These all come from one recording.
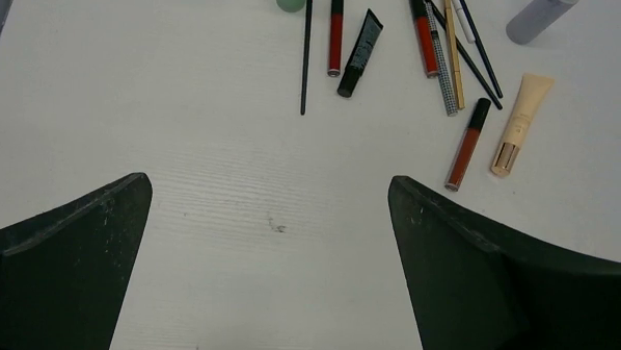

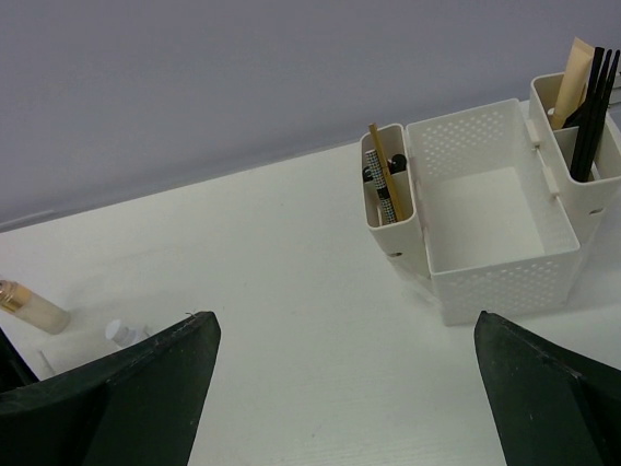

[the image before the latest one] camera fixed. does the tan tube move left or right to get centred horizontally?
Left

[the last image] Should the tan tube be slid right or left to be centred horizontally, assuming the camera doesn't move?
Left

